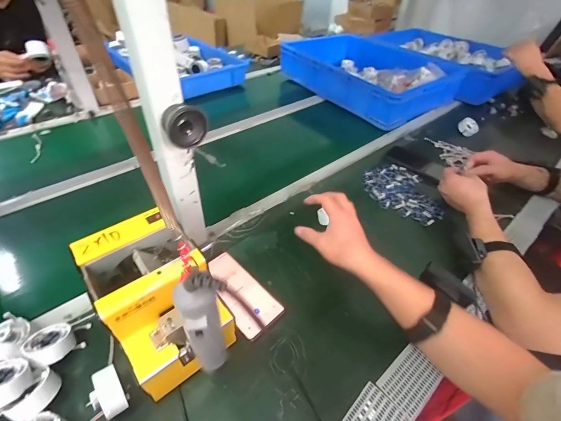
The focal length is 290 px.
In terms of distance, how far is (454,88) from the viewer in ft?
3.354

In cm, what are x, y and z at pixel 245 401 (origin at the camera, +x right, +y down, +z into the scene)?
(-4.6, 24.6, 37.4)

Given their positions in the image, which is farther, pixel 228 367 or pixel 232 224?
pixel 232 224

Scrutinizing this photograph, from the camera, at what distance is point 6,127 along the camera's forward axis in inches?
32.74

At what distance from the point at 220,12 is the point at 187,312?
2625 mm

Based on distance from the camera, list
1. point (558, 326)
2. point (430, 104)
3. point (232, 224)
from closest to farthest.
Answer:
point (558, 326) → point (232, 224) → point (430, 104)

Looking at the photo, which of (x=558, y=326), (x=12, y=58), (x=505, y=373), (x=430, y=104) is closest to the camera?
(x=505, y=373)

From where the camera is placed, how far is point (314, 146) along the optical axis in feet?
4.074

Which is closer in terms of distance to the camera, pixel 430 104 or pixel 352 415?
pixel 352 415

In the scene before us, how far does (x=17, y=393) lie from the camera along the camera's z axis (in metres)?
0.331

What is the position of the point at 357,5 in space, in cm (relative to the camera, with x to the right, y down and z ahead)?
(47.4, -125.7, 177.9)

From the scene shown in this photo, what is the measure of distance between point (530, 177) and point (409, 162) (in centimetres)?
27.3

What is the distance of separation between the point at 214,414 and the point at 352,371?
0.638 ft

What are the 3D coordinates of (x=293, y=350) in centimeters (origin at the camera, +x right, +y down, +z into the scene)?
(2.0, 20.5, 42.4)

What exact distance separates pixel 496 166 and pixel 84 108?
3.790ft

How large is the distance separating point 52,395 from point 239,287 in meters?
0.268

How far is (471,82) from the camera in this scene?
3.366 ft

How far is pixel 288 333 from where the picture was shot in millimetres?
439

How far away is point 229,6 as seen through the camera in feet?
7.222

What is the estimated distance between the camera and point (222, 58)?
1202 millimetres

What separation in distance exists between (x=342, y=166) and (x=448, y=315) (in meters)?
0.435

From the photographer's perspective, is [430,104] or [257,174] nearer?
[430,104]

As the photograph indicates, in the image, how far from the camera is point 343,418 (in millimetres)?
366
